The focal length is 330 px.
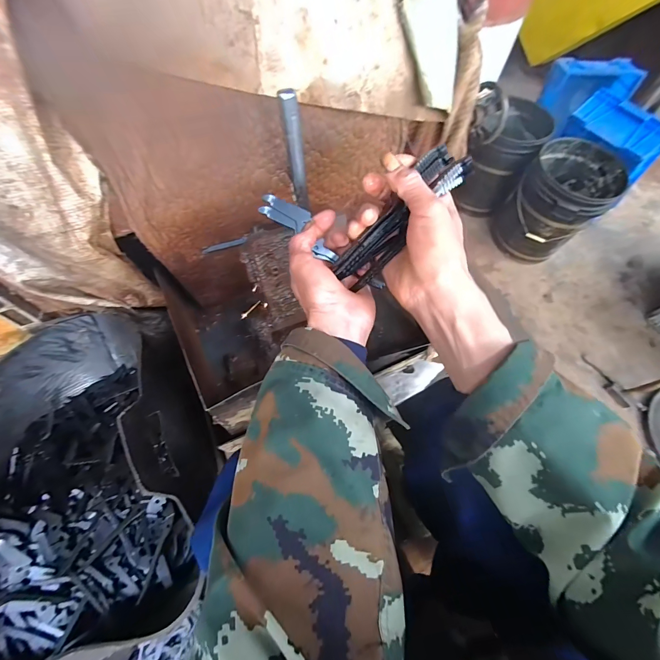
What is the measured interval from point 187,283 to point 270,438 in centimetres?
38.2

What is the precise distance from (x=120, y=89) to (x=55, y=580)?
582 millimetres

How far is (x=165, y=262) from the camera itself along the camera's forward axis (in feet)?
1.548

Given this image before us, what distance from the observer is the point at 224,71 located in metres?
0.363

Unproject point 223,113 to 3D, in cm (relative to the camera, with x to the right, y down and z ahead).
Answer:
(-12.4, -25.1, 37.8)

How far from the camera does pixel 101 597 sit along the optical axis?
1.340 feet

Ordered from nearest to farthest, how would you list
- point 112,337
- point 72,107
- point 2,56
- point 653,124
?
point 2,56
point 72,107
point 112,337
point 653,124

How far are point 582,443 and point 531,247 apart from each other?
170.9cm

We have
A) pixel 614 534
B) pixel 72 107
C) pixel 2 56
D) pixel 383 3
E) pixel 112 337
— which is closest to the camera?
pixel 614 534

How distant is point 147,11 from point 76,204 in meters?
0.203

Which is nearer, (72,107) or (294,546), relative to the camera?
(294,546)

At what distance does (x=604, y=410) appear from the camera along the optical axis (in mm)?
245

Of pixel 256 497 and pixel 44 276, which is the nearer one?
pixel 256 497

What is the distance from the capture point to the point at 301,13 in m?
0.363

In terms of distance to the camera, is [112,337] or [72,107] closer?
[72,107]

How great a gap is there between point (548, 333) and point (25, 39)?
5.869 feet

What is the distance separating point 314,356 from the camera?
0.867ft

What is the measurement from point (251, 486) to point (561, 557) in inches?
9.04

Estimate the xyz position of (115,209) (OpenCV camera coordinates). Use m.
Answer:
(-0.248, -0.139, 0.377)

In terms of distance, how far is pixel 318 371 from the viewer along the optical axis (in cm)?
26.1

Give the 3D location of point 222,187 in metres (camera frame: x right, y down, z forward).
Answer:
(-0.139, -0.184, 0.421)

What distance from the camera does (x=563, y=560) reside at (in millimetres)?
232

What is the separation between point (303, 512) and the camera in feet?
0.755
